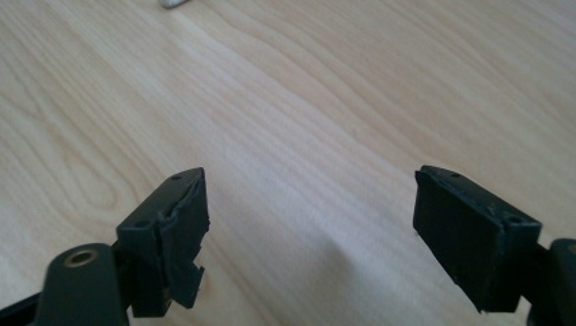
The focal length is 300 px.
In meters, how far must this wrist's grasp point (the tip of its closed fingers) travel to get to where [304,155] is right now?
0.036

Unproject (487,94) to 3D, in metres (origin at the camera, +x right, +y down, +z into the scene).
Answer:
(0.133, -0.046, 0.196)

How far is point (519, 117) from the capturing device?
0.630 feet

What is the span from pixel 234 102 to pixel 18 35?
11.0 centimetres

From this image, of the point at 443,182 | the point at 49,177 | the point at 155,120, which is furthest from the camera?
the point at 155,120

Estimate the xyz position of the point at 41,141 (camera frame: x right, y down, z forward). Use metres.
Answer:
(-0.104, -0.009, 0.124)

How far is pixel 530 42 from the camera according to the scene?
9.22 inches

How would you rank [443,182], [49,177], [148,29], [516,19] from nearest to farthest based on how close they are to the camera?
[443,182], [49,177], [148,29], [516,19]

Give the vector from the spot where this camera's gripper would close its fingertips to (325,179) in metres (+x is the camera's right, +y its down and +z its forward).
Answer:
(0.010, 0.002, 0.031)

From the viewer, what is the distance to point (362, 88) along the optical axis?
0.175 m

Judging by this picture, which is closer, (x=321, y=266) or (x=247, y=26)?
(x=321, y=266)

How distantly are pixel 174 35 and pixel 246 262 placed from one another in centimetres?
12.9

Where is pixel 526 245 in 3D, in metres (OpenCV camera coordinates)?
(0.051, 0.018, 0.063)

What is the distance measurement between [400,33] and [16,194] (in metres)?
0.231

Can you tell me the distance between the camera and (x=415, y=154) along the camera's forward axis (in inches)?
6.36

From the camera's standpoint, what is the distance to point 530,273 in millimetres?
63

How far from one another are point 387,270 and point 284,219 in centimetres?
5.1

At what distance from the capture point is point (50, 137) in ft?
0.413

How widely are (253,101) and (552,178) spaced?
0.594 feet

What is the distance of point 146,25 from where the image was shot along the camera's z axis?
0.538ft

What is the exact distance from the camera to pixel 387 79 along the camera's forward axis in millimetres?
183

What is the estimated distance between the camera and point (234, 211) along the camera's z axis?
12.8cm

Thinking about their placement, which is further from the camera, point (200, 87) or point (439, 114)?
point (439, 114)

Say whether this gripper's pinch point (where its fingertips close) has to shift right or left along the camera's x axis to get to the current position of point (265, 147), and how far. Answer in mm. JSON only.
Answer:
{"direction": "left", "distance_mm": 20}

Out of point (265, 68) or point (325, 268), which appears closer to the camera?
point (325, 268)

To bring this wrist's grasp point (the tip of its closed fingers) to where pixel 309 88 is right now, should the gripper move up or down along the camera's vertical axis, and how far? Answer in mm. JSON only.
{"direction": "up", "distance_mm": 48}

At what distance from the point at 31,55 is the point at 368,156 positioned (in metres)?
0.173
